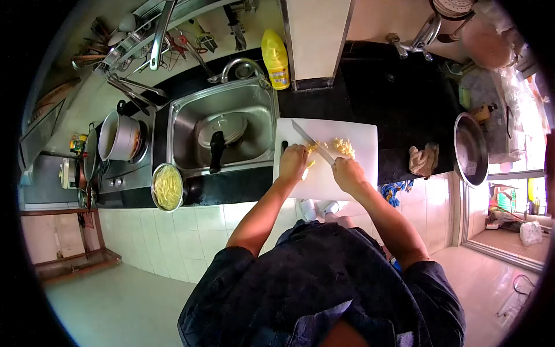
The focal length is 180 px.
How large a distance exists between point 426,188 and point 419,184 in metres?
0.086

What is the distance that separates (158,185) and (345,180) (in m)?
0.687

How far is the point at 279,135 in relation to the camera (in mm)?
602

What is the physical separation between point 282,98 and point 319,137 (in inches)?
8.67

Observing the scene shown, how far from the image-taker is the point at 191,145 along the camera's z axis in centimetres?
78.6

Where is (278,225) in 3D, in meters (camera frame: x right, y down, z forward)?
(-0.062, 0.319, 1.064)

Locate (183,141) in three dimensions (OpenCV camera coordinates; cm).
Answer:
(-52.1, -15.9, 76.0)

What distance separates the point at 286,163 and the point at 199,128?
57.3cm

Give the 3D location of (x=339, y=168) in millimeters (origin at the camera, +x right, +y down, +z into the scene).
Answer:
(129, -13, 439)

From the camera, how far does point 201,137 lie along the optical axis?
0.735m

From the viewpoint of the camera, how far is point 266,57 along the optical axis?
1.465ft

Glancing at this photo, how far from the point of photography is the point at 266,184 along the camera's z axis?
599 millimetres

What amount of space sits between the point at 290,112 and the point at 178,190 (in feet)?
1.722

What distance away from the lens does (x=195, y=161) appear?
803mm

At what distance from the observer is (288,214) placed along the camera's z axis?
4.161 feet

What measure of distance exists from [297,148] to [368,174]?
26.0cm

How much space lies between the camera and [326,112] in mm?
655

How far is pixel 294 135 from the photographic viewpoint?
0.595m
